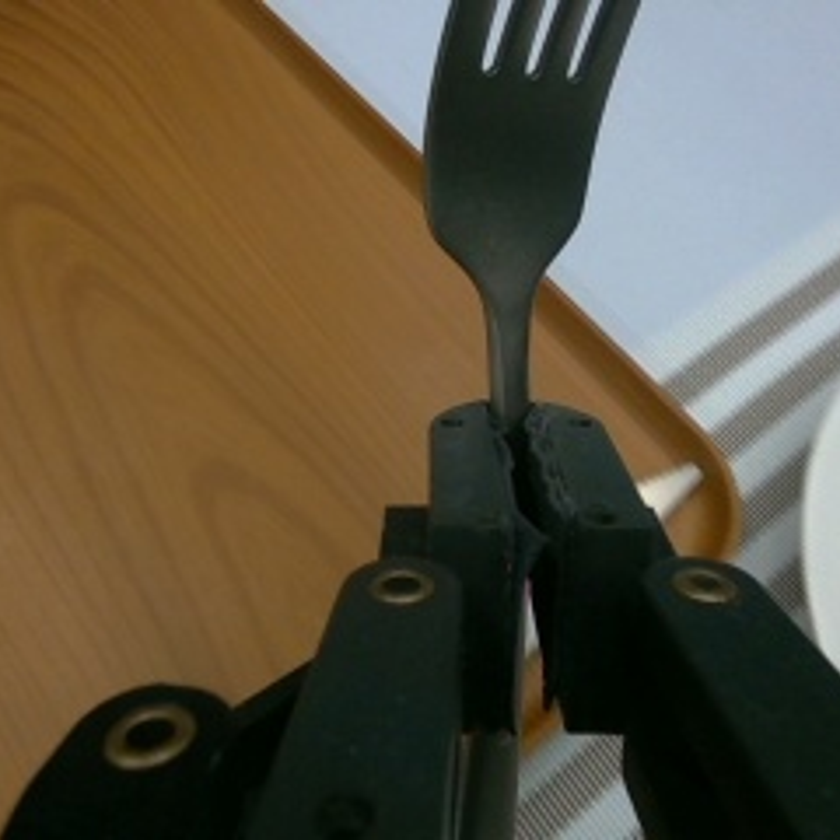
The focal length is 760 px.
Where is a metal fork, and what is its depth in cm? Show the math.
Location: (512, 110)
Edge pixels: (427, 176), (579, 217)
Apparent span = sqrt((579 - 427)^2 + (217 - 176)^2) = 157 px
Real span ≈ 2.2 cm
Depth = focal length * real span / apparent span = 760 * 2.2 / 157 = 10.6 cm
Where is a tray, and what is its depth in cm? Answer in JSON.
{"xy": [96, 334], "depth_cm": 24.4}
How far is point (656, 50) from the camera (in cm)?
33.9
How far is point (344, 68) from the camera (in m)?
0.319
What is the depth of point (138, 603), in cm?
20.6
